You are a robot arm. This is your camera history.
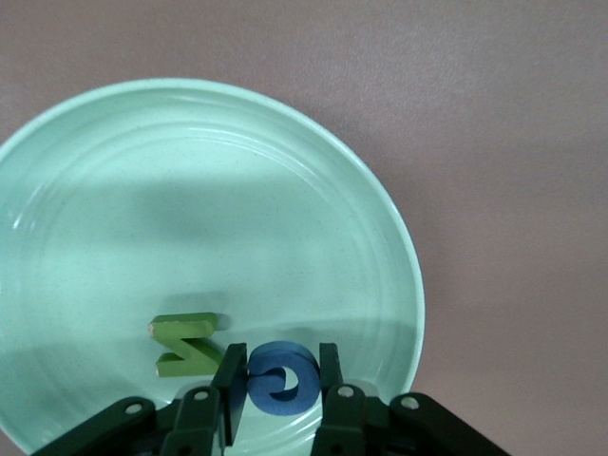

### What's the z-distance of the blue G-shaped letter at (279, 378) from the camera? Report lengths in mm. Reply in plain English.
The estimated depth of the blue G-shaped letter at (279, 378) from the camera is 148mm.

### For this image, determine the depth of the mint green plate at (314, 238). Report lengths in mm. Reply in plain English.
Relative to the camera, the mint green plate at (314, 238) sits at a depth of 166mm.

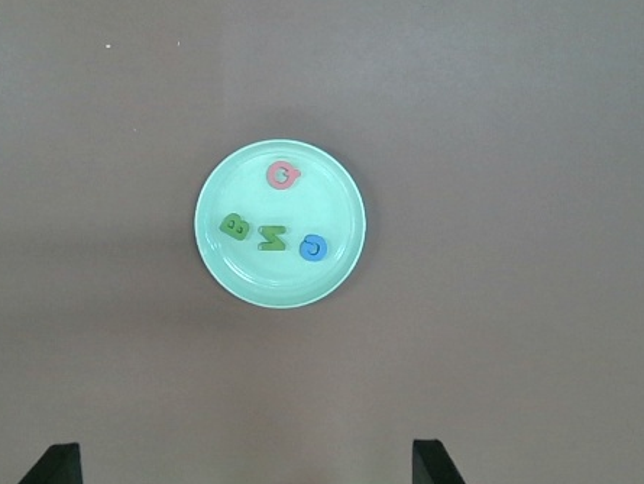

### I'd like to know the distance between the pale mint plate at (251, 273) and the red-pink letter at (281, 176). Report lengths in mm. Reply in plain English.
The distance separating the pale mint plate at (251, 273) and the red-pink letter at (281, 176) is roughly 123mm.

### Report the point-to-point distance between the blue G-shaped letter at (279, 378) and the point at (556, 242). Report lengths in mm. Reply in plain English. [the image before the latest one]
The distance from the blue G-shaped letter at (279, 378) to the point at (556, 242) is 141mm.

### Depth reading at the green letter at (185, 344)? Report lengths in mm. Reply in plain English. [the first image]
Relative to the camera, the green letter at (185, 344) sits at a depth of 171mm.

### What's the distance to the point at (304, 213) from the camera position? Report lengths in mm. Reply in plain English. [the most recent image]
The depth of the point at (304, 213) is 668mm.

